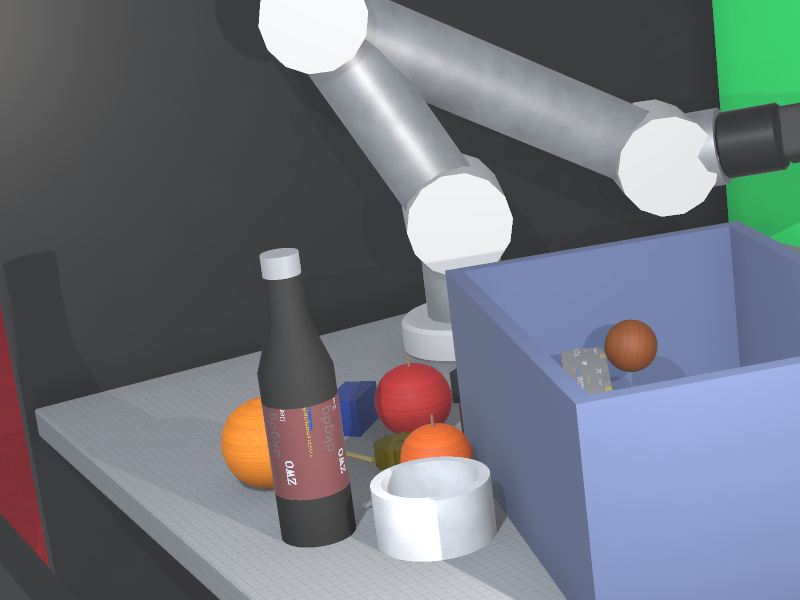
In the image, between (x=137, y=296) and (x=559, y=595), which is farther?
(x=137, y=296)

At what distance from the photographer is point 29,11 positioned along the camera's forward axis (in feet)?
5.786

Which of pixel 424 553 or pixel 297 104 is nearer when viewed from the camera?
pixel 424 553

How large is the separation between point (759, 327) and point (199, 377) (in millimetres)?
635

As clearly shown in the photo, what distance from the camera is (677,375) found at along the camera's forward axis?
1.558m

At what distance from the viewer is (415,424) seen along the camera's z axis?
159.6 cm

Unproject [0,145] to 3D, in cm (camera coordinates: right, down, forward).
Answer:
(-39.4, -15.2, 177.5)

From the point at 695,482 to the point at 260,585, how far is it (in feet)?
1.176

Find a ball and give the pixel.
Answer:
(631, 345)

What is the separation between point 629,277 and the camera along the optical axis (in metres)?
1.527

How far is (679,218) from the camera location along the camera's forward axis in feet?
7.098

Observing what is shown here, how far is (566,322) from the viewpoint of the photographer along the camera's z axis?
1.526 m

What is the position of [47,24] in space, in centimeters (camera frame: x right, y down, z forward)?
(-34.7, -27.1, 177.4)

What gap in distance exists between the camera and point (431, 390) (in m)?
1.595

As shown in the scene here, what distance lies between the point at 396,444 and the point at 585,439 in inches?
16.54

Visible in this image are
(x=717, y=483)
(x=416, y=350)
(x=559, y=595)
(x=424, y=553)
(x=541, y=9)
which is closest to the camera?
(x=717, y=483)

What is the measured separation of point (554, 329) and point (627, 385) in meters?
0.085

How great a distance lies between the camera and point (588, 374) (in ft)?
4.638
